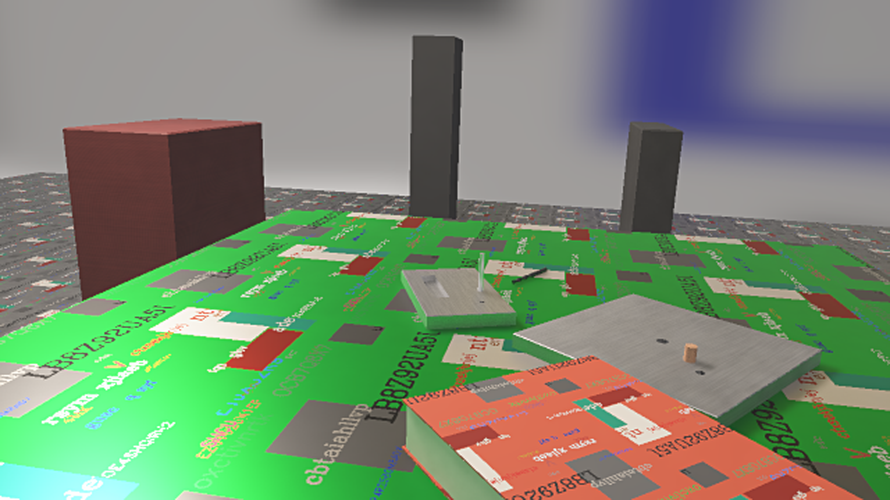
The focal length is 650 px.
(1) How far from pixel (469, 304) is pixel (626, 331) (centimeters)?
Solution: 12.0
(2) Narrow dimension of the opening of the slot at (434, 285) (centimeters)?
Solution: 1.3
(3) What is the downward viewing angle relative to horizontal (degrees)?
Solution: 15
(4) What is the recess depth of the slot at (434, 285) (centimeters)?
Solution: 0.6
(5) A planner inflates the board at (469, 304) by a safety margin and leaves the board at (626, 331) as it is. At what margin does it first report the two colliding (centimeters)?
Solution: 2.8
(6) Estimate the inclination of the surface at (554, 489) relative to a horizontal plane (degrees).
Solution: 0
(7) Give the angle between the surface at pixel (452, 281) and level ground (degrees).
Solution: 0
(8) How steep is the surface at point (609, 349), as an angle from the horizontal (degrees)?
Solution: 0
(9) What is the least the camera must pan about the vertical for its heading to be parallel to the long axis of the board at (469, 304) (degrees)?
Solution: 13
